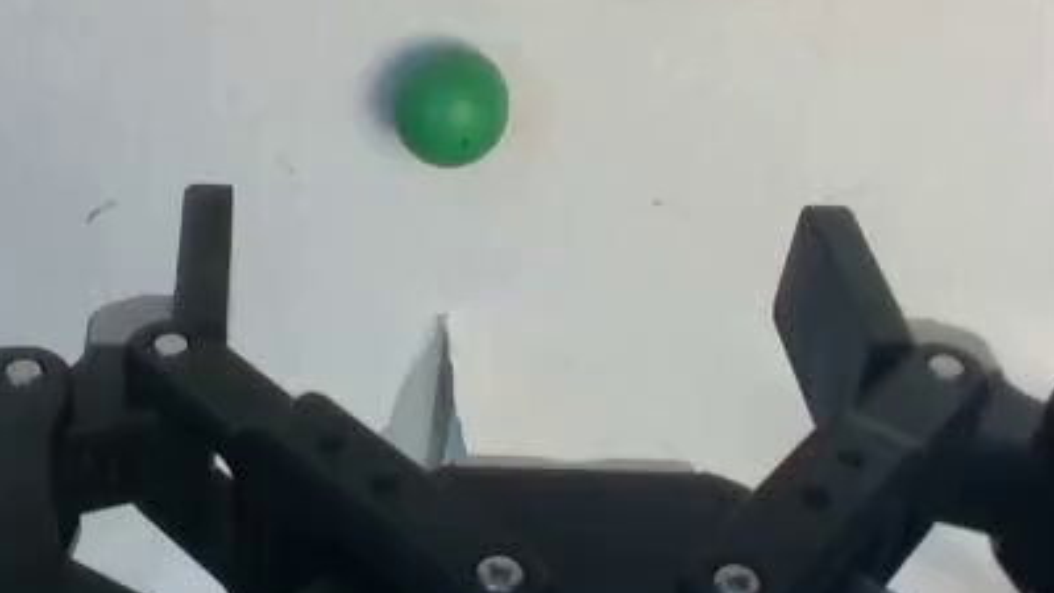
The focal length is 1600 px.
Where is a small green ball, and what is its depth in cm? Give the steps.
Location: (454, 98)
Edges: (402, 133), (503, 82)
Size in pixels = √((503 - 402)² + (133 - 82)²) = 113 px
Real size ≈ 4.0 cm
Distance from the camera = focal length × real size / size in pixels = 1600 × 4.0 / 113 = 56.6 cm
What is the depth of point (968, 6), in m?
0.58
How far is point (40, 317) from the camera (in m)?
0.69
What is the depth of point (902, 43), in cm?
59.0
